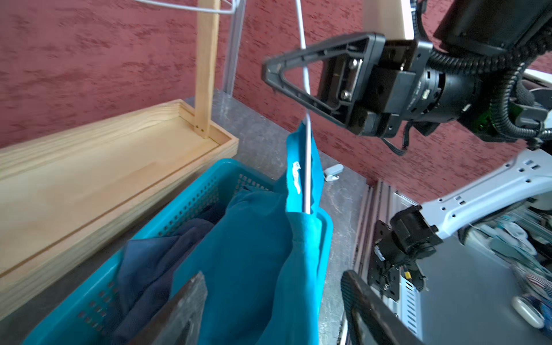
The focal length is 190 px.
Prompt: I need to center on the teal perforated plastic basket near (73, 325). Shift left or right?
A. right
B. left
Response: B.

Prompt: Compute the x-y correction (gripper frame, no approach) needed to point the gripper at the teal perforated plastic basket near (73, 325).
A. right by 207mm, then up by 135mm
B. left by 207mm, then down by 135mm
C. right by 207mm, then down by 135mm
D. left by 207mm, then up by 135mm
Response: B.

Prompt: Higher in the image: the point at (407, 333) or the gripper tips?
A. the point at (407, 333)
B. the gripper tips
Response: B.

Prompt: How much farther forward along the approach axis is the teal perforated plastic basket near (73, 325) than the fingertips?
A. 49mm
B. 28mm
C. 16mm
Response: A.

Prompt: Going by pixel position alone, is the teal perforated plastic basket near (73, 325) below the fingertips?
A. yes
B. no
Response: A.

